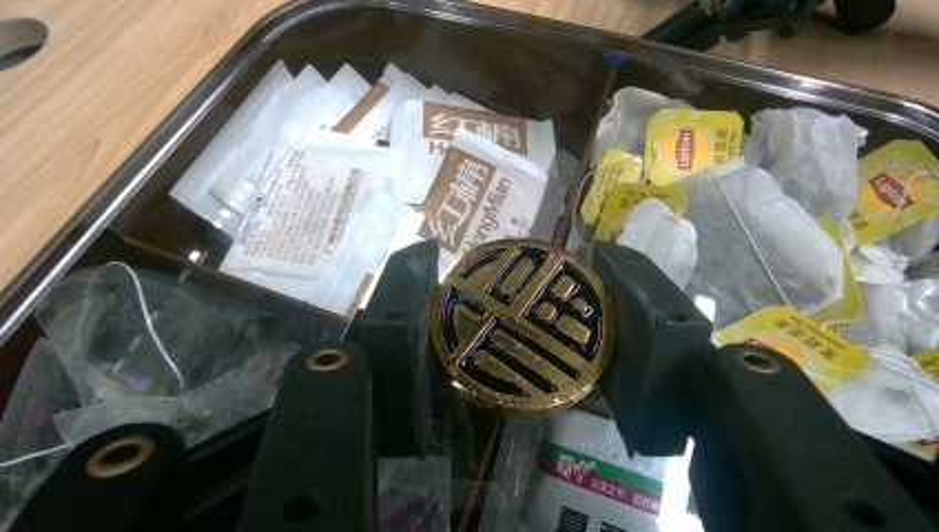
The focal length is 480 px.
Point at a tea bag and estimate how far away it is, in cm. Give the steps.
Location: (771, 262)
Edge pixels: (749, 167), (769, 305)
Span in pixels = sqrt((769 - 749)^2 + (305 - 167)^2) = 139 px
Actual span ≈ 4.1 cm
Depth = focal length * actual span / span in pixels = 480 * 4.1 / 139 = 14.2 cm
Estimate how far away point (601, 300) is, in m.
0.088
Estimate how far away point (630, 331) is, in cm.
8.1
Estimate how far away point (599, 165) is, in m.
0.168
